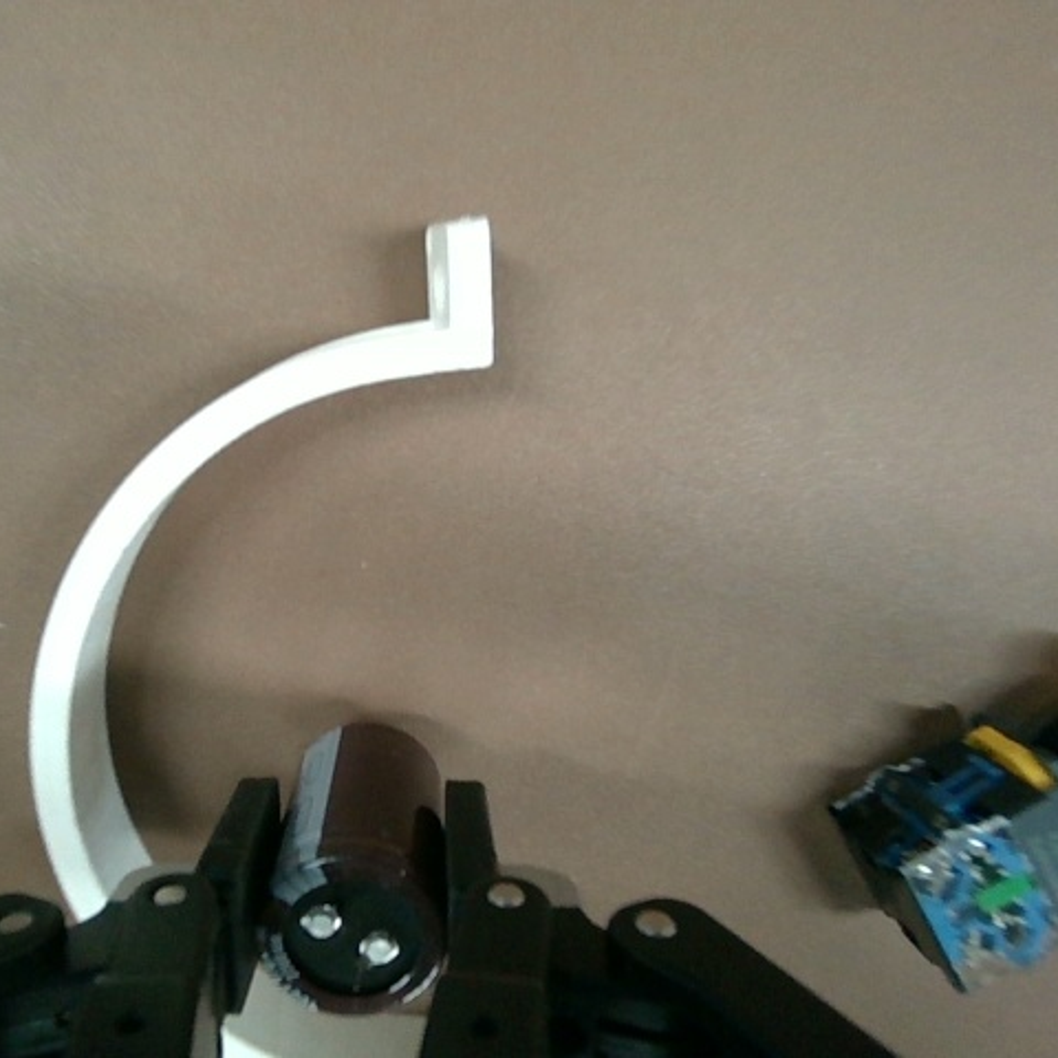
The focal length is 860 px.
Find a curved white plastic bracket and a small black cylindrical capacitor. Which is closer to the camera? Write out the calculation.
Curved white plastic bracket: pixel (89, 836), depth ~ 15.9 cm
Small black cylindrical capacitor: pixel (353, 937), depth ~ 12.9 cm
Compare the depths: 12.9 < 15.9
Answer: small black cylindrical capacitor
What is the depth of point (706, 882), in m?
0.19
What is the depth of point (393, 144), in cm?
16.2
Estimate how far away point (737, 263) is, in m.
0.17
